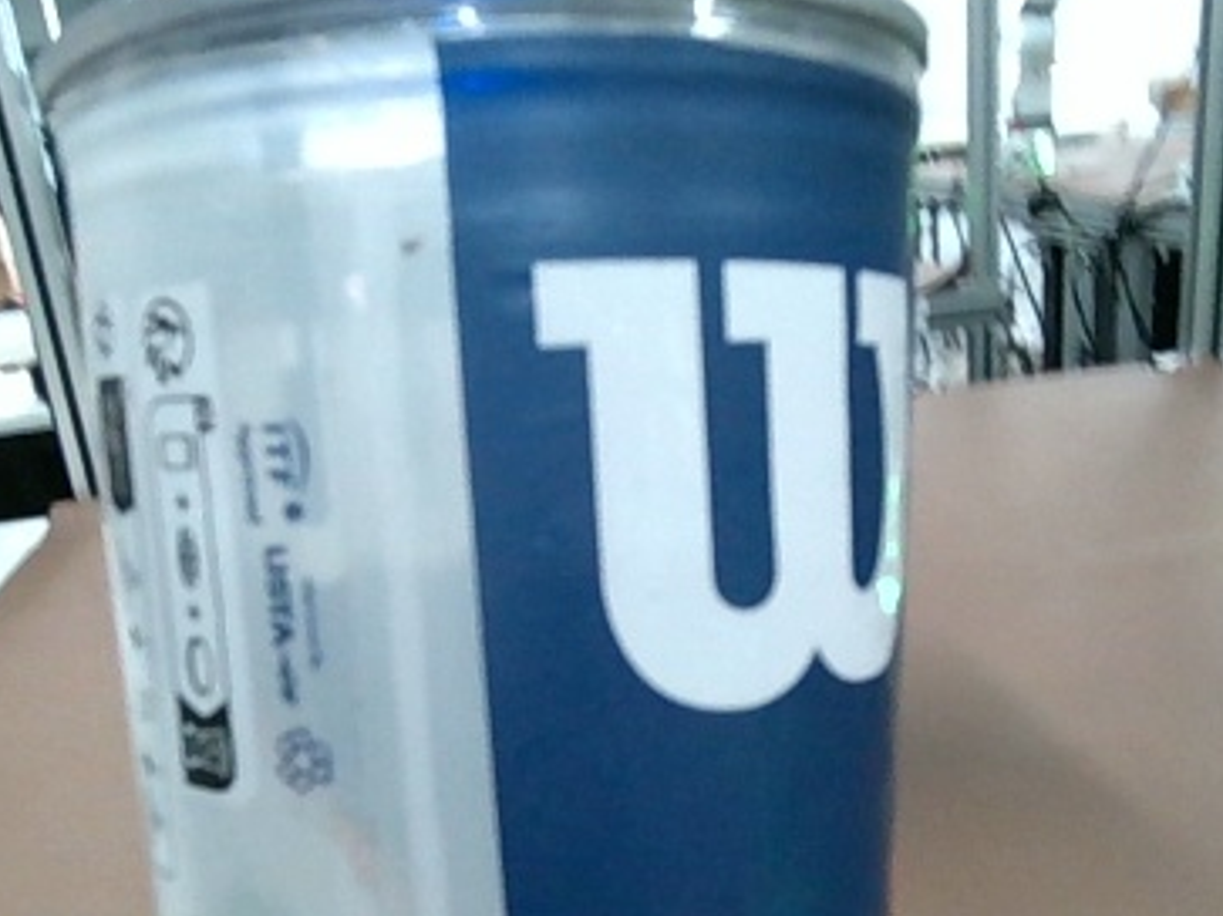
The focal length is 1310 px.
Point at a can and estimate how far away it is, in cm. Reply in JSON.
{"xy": [493, 260], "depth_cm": 8.4}
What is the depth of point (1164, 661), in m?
0.74
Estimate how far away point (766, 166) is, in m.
0.09
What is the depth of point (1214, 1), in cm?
125.4
